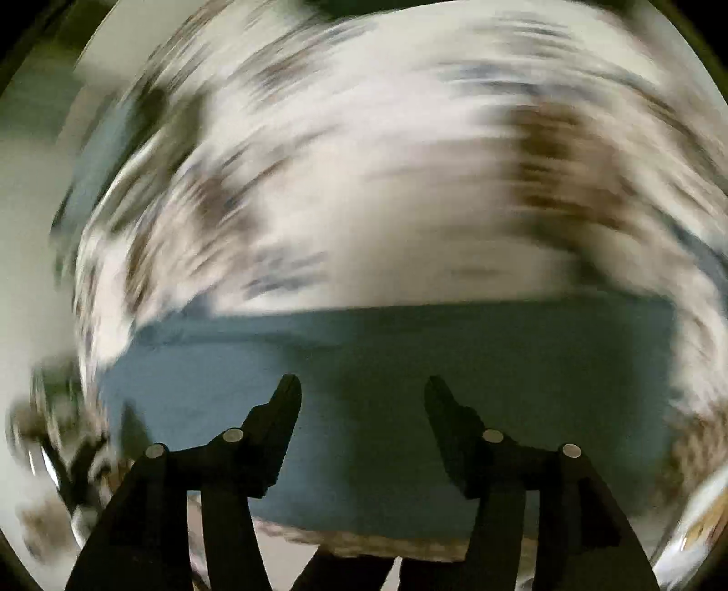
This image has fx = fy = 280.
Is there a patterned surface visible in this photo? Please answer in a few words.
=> Yes, there is.
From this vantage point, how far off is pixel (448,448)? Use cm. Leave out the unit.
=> 8.0
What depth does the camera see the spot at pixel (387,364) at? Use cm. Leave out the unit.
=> 13.6
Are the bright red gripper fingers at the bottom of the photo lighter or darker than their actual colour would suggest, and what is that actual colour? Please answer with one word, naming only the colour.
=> Black
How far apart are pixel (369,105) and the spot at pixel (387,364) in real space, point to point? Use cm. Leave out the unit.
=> 12.7
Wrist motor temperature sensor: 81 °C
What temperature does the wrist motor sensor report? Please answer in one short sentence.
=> The wrist motor sensor reports 81 °C.
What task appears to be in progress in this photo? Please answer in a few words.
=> Folding or arranging cloth
